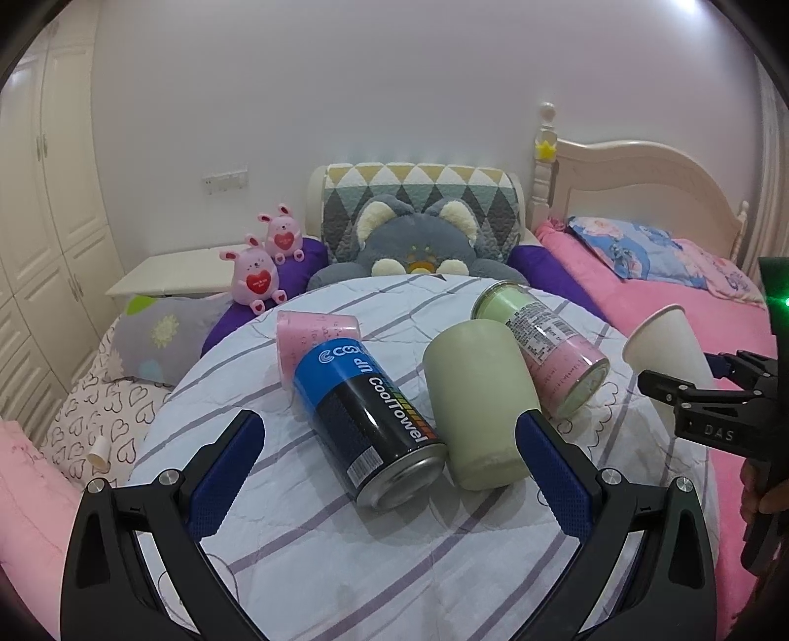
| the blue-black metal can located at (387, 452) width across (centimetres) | 5.7 |
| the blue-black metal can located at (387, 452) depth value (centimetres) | 14.8 |
